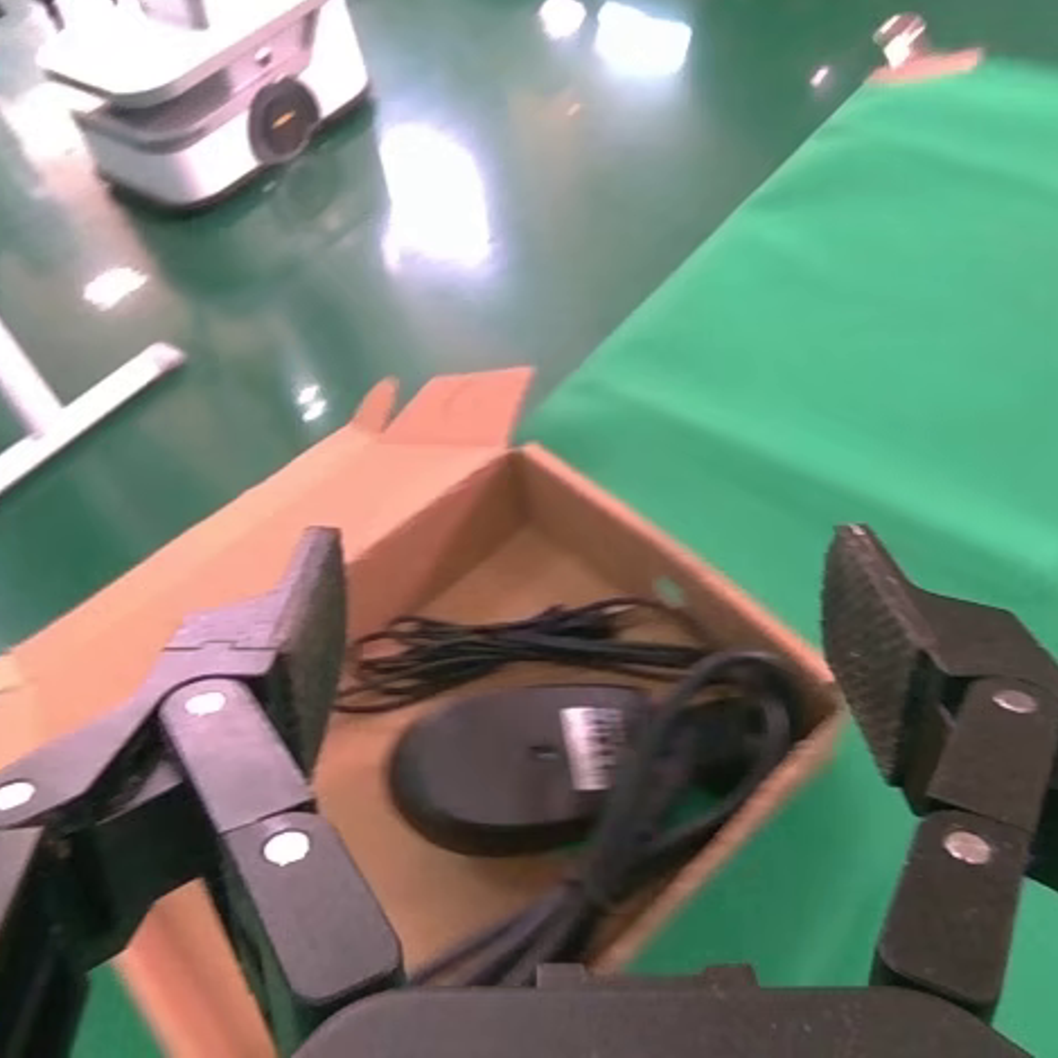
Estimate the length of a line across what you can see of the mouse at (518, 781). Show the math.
Real size: about 6.2 cm
Edge pixels: (518, 686), (518, 853)
Size in the image = 853 - 686 = 167 px
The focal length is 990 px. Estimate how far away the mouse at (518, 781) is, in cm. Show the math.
Depth = focal length * real size / size in the image = 990 * 6.2 / 167 = 36.8 cm
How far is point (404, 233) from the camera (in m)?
2.05
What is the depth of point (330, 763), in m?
0.41
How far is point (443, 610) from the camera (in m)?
0.45
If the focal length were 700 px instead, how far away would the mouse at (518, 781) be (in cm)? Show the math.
Depth = focal length * real size / size in the image = 700 * 6.2 / 167 = 26.0 cm
